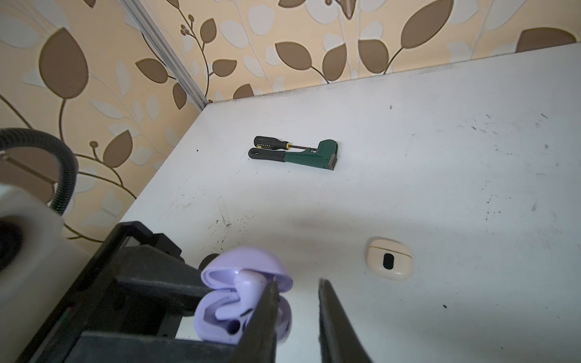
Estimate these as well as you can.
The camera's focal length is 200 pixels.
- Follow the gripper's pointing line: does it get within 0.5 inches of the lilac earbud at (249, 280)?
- no
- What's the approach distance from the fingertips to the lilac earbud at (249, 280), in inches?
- Around 0.3 inches forward.
